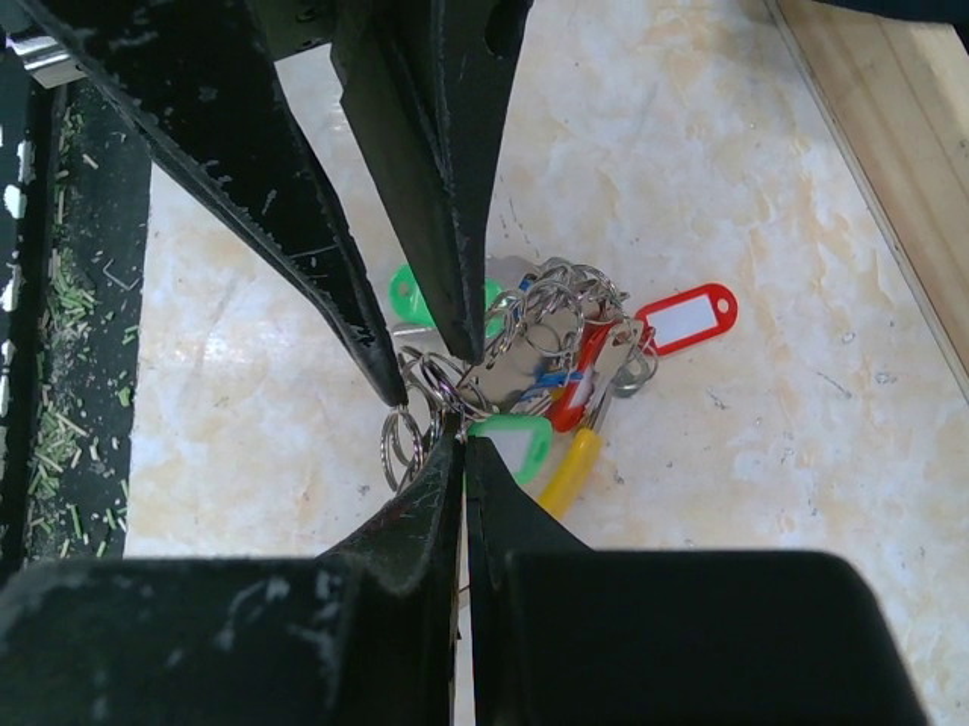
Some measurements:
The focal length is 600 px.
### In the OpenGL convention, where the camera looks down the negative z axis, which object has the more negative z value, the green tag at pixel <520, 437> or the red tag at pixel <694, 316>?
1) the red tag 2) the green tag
1) the red tag

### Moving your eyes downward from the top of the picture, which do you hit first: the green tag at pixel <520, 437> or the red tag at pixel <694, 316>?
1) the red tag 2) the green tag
1) the red tag

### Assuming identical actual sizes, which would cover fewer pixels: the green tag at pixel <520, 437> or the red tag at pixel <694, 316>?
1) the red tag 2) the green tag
1) the red tag

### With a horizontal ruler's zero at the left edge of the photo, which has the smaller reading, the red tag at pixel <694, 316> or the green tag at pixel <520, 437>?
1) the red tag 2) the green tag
2) the green tag

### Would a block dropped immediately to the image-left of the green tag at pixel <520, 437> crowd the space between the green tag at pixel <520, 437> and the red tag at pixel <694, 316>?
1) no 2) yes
1) no

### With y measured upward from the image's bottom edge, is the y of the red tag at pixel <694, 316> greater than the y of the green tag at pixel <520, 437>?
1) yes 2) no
1) yes

